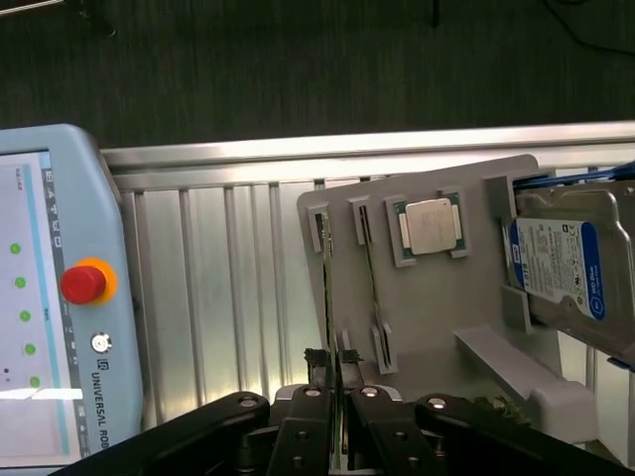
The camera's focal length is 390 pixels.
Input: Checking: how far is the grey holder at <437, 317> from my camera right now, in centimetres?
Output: 33.8 cm
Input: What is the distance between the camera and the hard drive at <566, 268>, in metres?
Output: 0.247 m
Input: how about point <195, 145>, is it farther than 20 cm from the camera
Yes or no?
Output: yes
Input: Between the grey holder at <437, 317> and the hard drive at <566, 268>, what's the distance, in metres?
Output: 0.117 m
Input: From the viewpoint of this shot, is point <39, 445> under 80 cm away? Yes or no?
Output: yes
